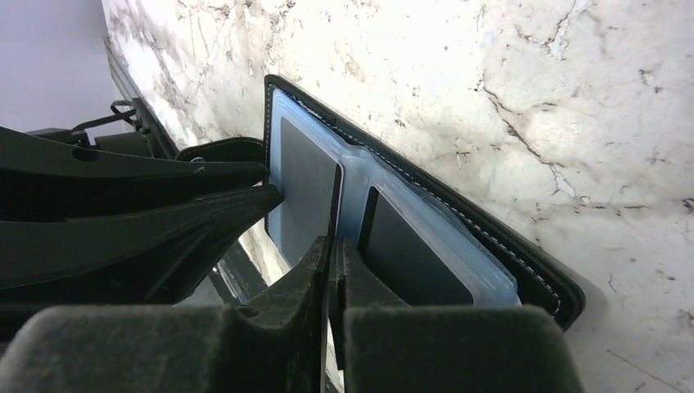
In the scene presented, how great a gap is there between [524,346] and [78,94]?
0.770m

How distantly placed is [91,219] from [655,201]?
166mm

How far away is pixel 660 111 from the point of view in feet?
0.216

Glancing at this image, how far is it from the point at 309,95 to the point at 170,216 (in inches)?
3.05

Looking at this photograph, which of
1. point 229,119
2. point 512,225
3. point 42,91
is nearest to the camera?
point 512,225

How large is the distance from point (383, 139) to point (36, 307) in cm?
13.0

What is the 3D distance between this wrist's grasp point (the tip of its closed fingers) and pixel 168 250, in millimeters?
73

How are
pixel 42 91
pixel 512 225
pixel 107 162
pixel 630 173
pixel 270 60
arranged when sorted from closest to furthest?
1. pixel 630 173
2. pixel 512 225
3. pixel 107 162
4. pixel 270 60
5. pixel 42 91

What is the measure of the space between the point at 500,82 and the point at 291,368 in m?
0.080

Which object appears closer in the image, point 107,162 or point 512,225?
point 512,225

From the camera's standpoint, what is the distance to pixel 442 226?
0.103 metres

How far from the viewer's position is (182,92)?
310 millimetres

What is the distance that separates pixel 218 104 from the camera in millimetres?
248

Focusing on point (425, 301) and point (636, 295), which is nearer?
point (636, 295)

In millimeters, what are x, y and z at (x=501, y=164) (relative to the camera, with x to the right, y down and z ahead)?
(40, -9, 94)

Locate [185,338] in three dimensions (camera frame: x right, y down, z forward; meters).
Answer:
(-0.015, 0.013, 0.032)

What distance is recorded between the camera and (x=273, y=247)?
0.777 feet

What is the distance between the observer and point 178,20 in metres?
0.269

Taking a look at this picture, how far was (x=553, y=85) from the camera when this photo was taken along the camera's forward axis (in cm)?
7.9

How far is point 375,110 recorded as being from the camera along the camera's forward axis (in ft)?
0.414

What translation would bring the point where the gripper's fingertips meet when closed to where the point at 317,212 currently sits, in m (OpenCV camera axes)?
(-0.007, -0.012, 0.007)

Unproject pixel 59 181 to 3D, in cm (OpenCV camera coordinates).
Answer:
(-10.7, -0.7, 12.9)

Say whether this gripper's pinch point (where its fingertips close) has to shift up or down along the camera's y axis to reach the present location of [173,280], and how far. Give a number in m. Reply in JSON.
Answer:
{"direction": "down", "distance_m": 0.021}

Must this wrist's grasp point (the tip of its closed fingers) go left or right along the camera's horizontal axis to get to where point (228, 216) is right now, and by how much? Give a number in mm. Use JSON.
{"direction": "left", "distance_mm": 49}

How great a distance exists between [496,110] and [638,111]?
0.030 meters

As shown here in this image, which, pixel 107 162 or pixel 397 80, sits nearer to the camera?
pixel 397 80

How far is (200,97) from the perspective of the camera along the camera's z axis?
0.905 ft
